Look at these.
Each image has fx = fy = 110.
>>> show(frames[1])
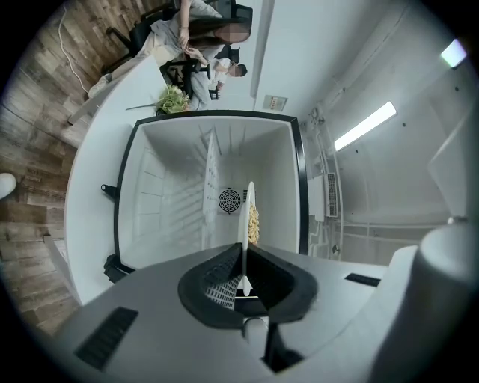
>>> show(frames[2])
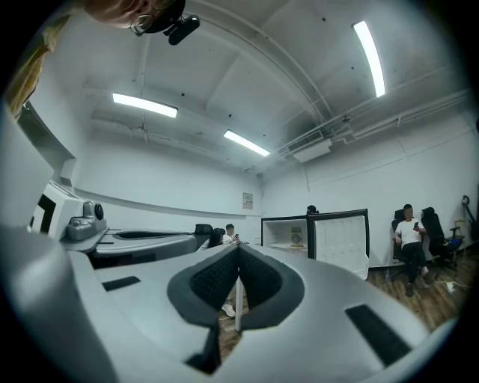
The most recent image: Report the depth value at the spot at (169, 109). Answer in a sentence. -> The camera is separated from the spot at (169, 109) by 1348 millimetres.
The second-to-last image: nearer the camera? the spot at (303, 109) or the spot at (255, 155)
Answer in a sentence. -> Comparing the spot at (303, 109) with the spot at (255, 155), the nearer to the camera is the spot at (255, 155).
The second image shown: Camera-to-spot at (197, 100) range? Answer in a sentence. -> The depth of the spot at (197, 100) is 1734 millimetres.
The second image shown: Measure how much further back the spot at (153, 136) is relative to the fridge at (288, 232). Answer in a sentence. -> Measured from the camera, the spot at (153, 136) sits behind the fridge at (288, 232) by 1336 millimetres.
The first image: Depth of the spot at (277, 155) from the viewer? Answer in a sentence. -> The camera is separated from the spot at (277, 155) by 296 millimetres.
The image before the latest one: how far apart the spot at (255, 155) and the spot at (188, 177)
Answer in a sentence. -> distance from the spot at (255, 155) to the spot at (188, 177) is roughly 261 millimetres
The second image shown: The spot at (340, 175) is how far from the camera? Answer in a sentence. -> The z-distance from the camera to the spot at (340, 175) is 2073 millimetres.
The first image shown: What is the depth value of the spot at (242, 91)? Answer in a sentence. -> The camera sees the spot at (242, 91) at a depth of 1931 millimetres.
